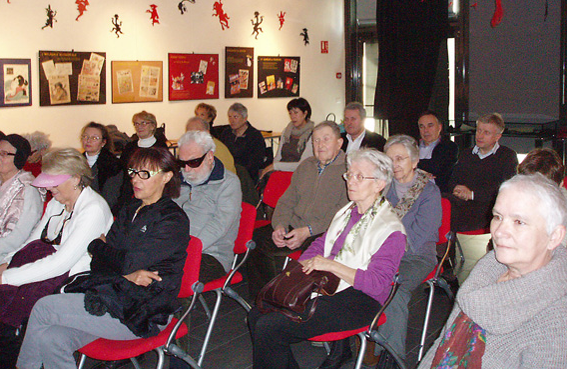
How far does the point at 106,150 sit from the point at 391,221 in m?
3.10

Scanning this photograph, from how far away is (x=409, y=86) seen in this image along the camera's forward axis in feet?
30.1

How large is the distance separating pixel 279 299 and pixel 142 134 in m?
3.62

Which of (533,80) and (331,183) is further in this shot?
(533,80)

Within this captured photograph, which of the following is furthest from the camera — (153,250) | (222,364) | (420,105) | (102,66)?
(420,105)

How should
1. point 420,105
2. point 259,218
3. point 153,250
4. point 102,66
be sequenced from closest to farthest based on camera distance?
point 153,250 → point 259,218 → point 102,66 → point 420,105

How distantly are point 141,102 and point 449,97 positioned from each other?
15.6ft

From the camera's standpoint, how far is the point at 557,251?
6.07 ft

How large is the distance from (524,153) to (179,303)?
21.5ft

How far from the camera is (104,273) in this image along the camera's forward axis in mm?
2762

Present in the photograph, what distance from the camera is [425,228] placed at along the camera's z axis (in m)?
3.38

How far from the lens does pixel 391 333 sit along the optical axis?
3166mm

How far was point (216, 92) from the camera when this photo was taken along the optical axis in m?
8.69

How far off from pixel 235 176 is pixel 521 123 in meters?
5.52

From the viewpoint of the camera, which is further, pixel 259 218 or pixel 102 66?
pixel 102 66

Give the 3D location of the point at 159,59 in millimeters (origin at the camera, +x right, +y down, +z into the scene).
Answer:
(-1744, -1750, 7794)

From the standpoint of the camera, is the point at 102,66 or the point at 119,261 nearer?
the point at 119,261

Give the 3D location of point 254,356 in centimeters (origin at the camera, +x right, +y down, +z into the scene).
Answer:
(-15, 86, 277)

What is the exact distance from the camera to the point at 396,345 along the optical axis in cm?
316

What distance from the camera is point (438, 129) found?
5.48 m

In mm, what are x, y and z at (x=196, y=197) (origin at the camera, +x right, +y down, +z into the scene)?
(-578, 86, 3672)

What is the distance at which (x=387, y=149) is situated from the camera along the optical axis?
12.3 feet

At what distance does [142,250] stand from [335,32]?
8744mm
